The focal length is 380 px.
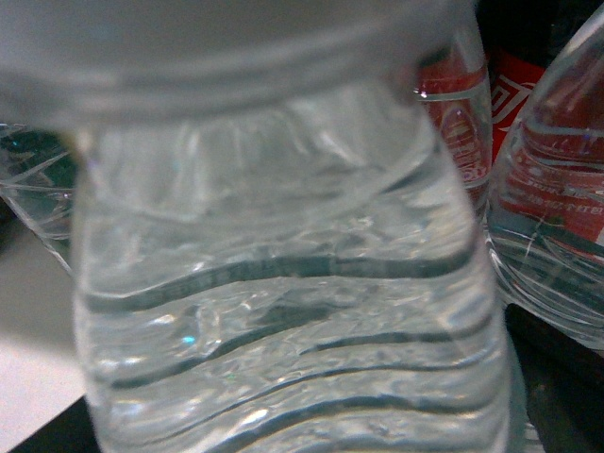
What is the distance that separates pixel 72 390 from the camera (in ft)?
0.73

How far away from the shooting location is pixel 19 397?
223 millimetres

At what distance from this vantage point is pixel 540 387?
0.270 ft

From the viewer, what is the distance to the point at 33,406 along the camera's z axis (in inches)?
8.61
